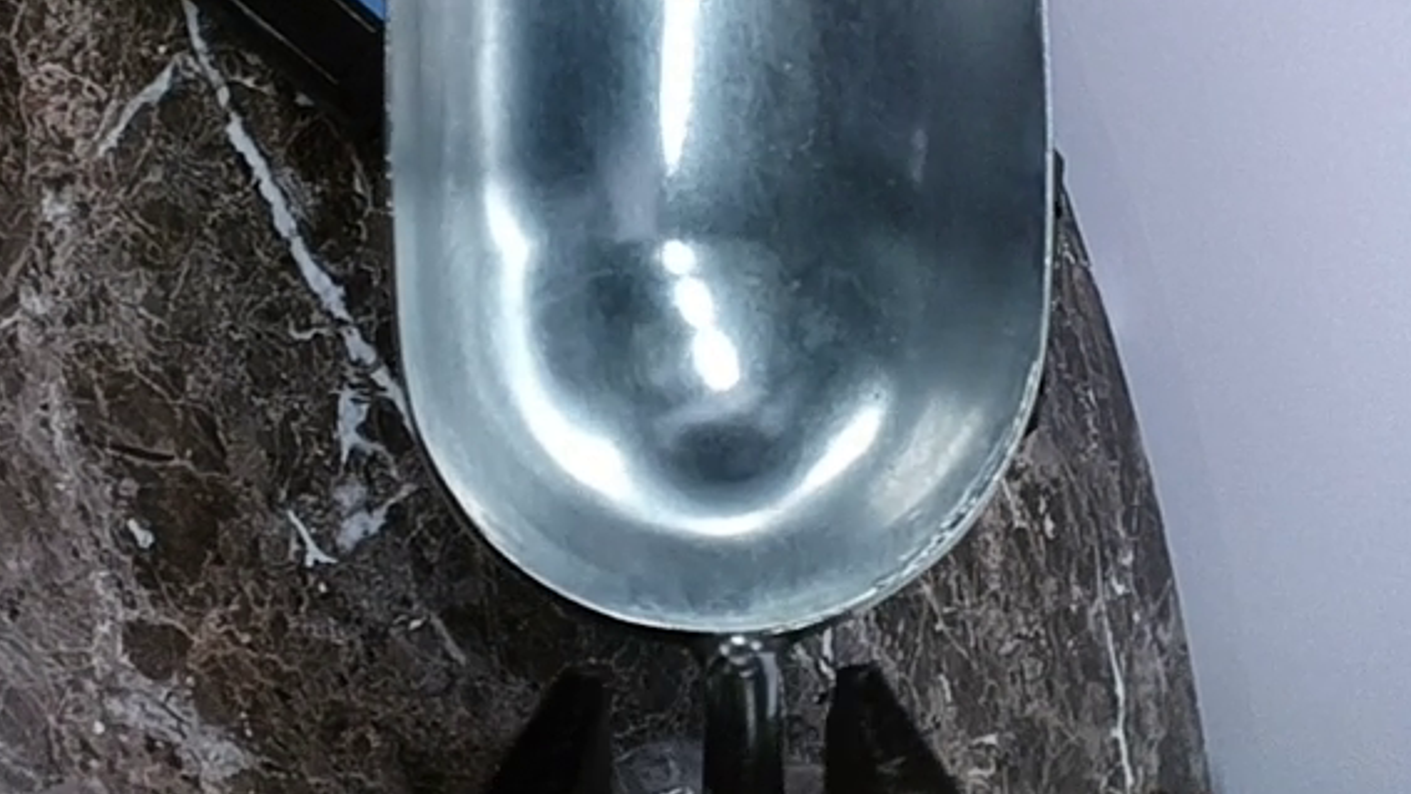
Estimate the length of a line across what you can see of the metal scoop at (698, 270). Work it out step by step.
Real size ≈ 6.2 cm
Edge pixels: (396, 270), (1046, 270)
Size in the image = 1046 - 396 = 650 px
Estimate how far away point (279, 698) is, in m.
0.18
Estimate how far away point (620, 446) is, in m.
0.09
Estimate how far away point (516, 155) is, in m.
0.09
